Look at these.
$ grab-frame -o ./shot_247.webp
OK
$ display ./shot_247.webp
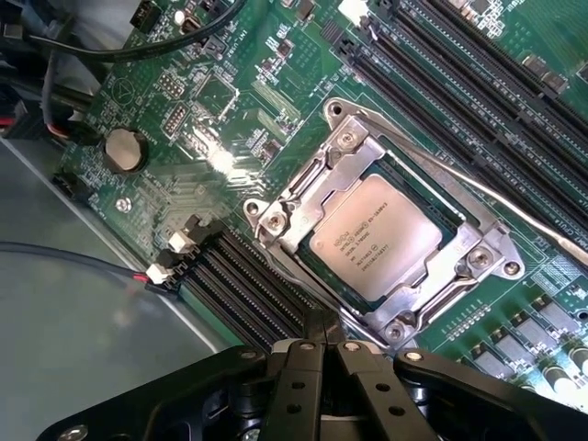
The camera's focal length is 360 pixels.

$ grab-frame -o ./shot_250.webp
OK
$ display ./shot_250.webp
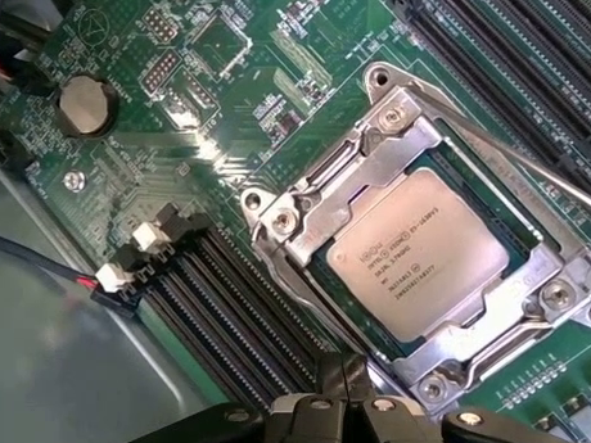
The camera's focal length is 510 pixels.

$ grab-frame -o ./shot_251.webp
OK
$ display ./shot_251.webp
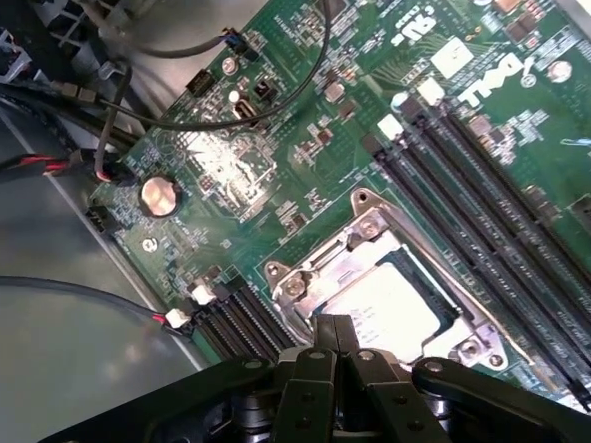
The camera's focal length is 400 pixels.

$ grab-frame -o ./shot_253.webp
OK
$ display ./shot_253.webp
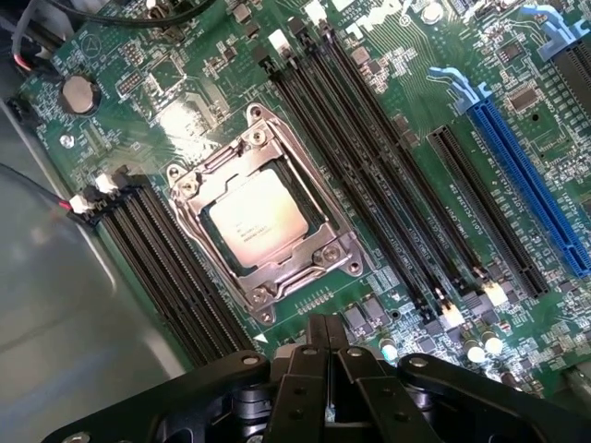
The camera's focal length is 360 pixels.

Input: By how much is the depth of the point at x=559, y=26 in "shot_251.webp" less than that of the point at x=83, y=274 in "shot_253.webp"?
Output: 4.3 cm
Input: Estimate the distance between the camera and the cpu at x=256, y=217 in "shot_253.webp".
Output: Around 18.6 cm
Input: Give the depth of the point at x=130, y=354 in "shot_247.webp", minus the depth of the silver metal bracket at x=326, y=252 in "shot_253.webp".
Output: -2.8 cm
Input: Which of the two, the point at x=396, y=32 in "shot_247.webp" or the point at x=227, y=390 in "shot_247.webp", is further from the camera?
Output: The point at x=396, y=32 in "shot_247.webp"
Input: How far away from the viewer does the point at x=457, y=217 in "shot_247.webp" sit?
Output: Around 13.9 cm
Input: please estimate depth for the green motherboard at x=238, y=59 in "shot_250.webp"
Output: Around 16.6 cm
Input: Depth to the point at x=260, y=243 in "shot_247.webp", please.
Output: Around 16.5 cm
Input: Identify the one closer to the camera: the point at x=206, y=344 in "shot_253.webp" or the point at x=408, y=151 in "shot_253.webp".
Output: The point at x=408, y=151 in "shot_253.webp"
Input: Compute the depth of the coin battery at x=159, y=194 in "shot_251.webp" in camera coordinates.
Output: Around 20.1 cm
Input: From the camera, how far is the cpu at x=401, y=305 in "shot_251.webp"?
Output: Around 17.4 cm
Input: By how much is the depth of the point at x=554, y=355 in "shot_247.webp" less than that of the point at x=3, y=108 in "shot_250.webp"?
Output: 5.0 cm
